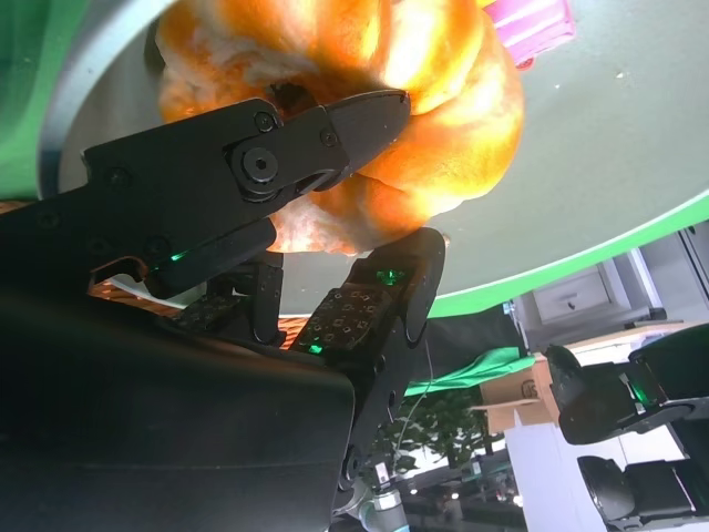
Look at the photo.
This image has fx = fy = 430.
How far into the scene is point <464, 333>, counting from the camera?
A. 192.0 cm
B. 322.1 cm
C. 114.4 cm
C.
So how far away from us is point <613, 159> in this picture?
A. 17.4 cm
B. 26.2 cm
A.
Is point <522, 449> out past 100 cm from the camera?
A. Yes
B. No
A.
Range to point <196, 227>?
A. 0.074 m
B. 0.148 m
A.
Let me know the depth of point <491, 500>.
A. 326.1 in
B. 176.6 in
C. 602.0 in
B.
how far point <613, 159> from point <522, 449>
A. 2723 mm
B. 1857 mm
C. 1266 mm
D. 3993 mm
A.
